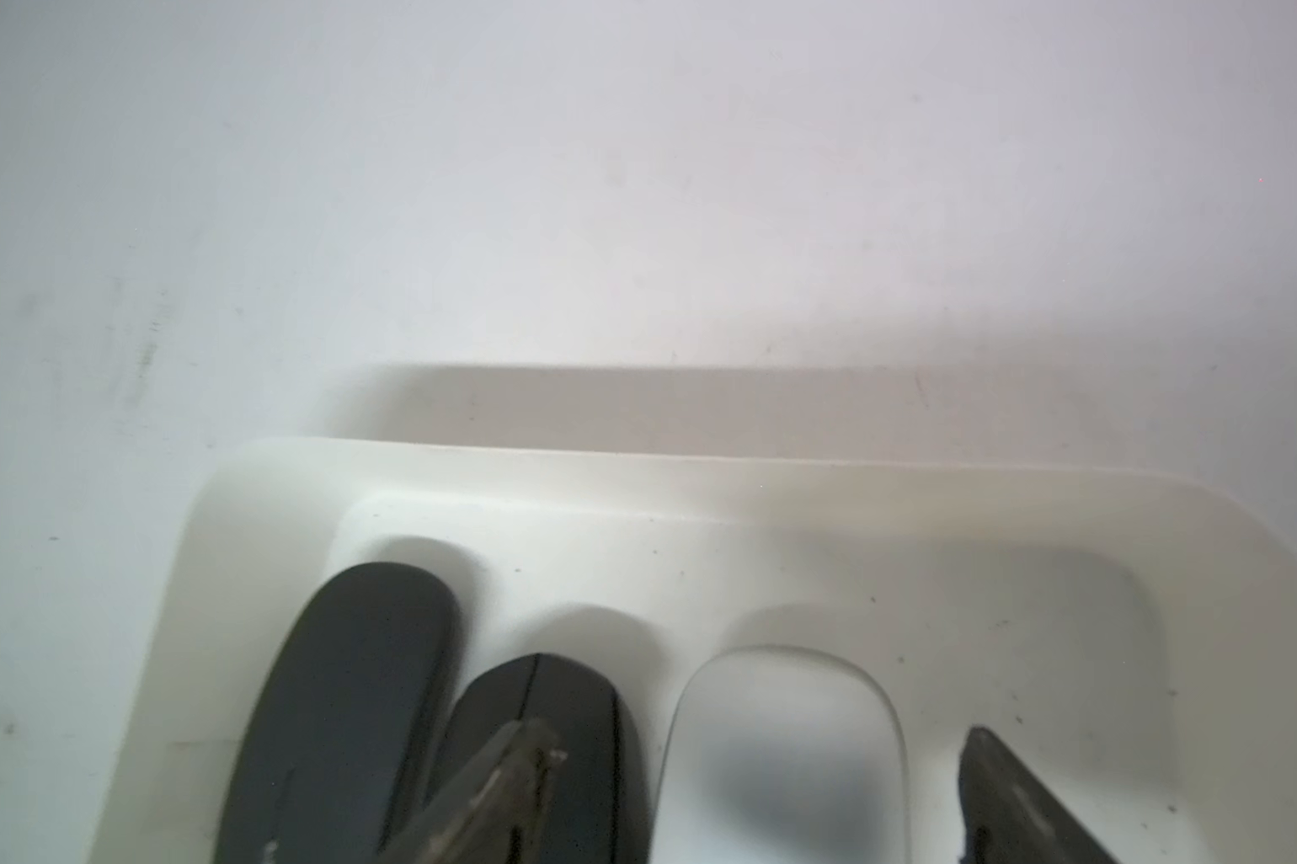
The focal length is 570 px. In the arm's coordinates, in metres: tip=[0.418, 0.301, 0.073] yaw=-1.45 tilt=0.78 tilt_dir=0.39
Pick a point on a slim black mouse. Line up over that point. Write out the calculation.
Slim black mouse: pixel (321, 797)
Where the gripper would land: (786, 709)
Offset right in the image ≈ -0.124 m
Offset up in the image ≈ -0.025 m
Image right, in the arm's axes = (cos(yaw), sin(yaw)) = (cos(-1.45), sin(-1.45)) = (0.121, -0.993)
Image up, in the arm's axes = (-sin(yaw), cos(yaw)) = (0.993, 0.121)
Move = offset right × image right + offset up × image up = -0.124 × (0.121, -0.993) + (-0.025) × (0.993, 0.121) = (-0.040, 0.120) m
Goal = tip + move = (0.418, 0.301) + (-0.040, 0.120) = (0.378, 0.421) m
Distance to move = √((-0.040)² + 0.120²) = 0.126 m
Lined up to begin with (within 0.02 m)? 0.126 ≥ 0.02, so no
